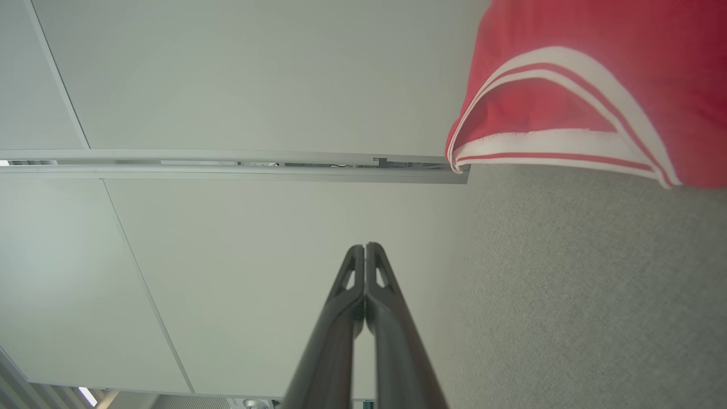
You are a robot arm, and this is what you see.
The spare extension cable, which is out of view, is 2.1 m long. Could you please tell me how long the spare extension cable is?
2.1 m
Does pixel x=657, y=271 appear deeper in the image than pixel x=228, y=103? Format: JSON
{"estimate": false}
Does pixel x=291, y=226 sit beyond the 2000 millimeters mark from the camera? Format: JSON
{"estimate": false}
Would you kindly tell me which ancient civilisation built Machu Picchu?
The Inca civilisation.
Which is nearer to the camera, would you say: pixel x=149, y=266 or the garment located at x=596, y=91? Format: JSON
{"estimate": "garment located at x=596, y=91"}
Does the camera see pixel x=526, y=38 from a shorter distance than pixel x=467, y=126? Format: JSON
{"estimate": true}
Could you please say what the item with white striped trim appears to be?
It appears to be a red piece of clothing.
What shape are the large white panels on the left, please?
Flat and rectangular.
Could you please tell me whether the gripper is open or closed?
The gripper is closed.
